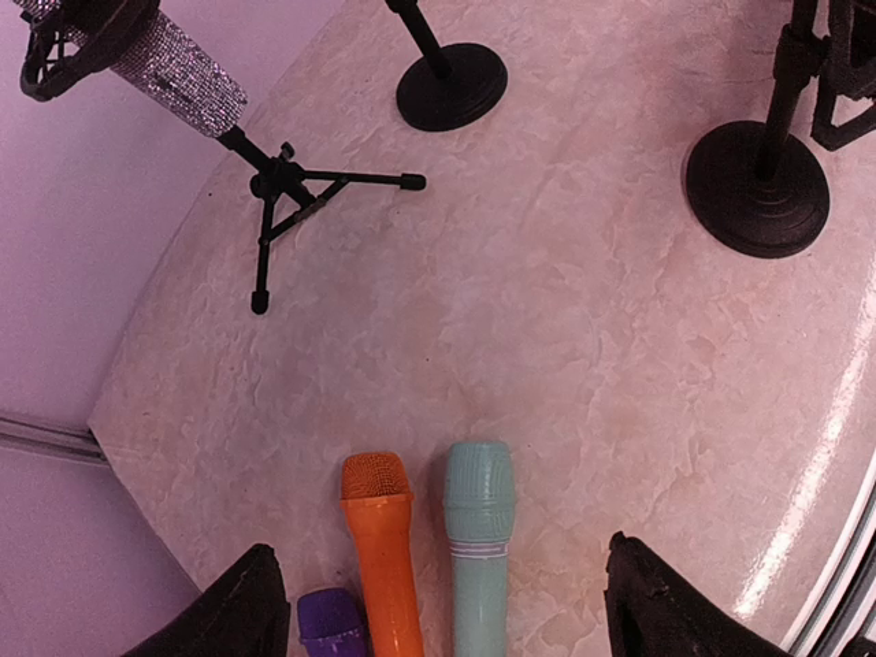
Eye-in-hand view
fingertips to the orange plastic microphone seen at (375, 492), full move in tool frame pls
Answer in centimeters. 4.0 centimeters to the left / 13.1 centimeters down / 15.3 centimeters forward
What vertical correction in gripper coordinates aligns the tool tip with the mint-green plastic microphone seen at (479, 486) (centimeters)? 11.2 centimeters down
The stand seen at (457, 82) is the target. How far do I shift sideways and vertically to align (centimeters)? 1.8 centimeters to the right / 11.2 centimeters up
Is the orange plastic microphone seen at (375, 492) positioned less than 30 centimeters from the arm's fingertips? yes
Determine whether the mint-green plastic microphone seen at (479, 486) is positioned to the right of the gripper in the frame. yes
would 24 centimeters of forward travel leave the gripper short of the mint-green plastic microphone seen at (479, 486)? no
